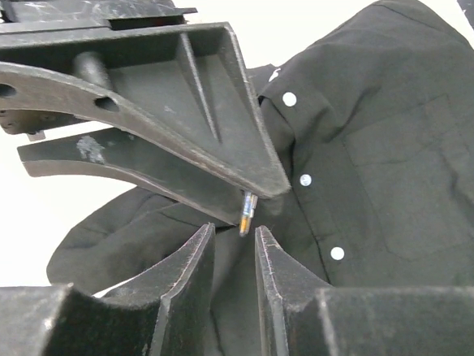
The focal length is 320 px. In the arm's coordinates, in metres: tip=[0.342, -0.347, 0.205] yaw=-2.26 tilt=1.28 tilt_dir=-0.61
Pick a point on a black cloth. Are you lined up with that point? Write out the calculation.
Black cloth: at (394, 130)
Spot straight below the gripper: (292, 280)
Offset right in the picture ~ 0.113 m
Offset up in the picture ~ 0.136 m
Picture right, in the arm's axes = (cos(yaw), sin(yaw)) = (cos(-2.26), sin(-2.26)) = (-0.636, -0.772)
Picture up, in the arm's axes = (-sin(yaw), cos(yaw)) = (0.772, -0.636)
Move = offset right * picture right + offset up * picture up = 0.113 * (-0.636, -0.772) + 0.136 * (0.772, -0.636) = (0.033, -0.174) m
New position = tip + move = (0.342, -0.347) + (0.033, -0.174) = (0.375, -0.521) m
Distance to move = sqrt(0.033**2 + (-0.174)**2) = 0.177 m
Lined up (within 0.02 m)? 0.177 >= 0.02, so no
